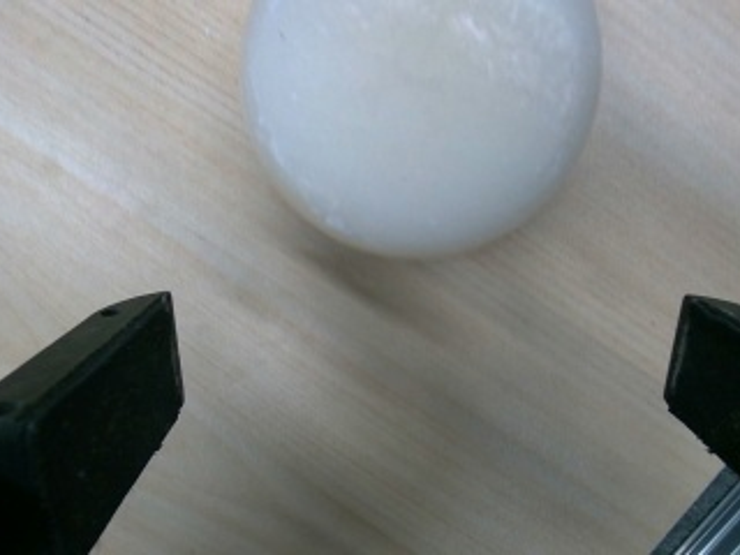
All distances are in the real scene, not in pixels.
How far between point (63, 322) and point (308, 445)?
0.074 meters

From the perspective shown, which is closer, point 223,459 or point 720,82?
point 720,82

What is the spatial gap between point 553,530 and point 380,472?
0.051 metres

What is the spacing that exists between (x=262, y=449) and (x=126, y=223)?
0.231 ft

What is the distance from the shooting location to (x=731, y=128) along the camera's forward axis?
11.7 centimetres

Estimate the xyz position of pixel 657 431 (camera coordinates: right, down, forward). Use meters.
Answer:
(0.076, 0.041, 0.131)

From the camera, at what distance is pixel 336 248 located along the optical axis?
128mm

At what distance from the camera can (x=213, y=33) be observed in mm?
120

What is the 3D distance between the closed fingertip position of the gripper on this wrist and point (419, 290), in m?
0.016

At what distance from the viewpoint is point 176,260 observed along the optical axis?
0.131 meters

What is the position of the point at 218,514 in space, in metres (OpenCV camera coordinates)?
(-0.043, 0.067, 0.143)

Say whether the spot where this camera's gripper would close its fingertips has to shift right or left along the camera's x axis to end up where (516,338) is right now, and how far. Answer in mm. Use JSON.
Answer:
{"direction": "right", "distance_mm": 27}

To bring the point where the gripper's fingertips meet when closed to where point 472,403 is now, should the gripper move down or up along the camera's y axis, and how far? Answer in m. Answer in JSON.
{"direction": "down", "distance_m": 0.027}

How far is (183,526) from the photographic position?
0.473 ft

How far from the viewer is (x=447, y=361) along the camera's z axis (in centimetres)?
13.1

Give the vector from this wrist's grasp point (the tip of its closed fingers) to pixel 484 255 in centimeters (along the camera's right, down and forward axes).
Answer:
(1.8, -1.2, 1.3)

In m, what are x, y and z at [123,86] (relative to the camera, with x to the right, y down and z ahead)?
(-0.060, -0.047, 0.124)

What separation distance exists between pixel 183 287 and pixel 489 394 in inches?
3.33

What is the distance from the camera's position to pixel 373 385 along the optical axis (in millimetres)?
133

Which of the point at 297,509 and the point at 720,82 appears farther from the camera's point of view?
the point at 297,509

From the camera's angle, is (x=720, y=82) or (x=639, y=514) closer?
(x=720, y=82)

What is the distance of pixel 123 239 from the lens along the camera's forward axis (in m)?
0.130

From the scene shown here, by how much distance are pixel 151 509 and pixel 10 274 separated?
76mm

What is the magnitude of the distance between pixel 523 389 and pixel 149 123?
0.383 feet

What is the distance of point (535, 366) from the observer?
130 mm
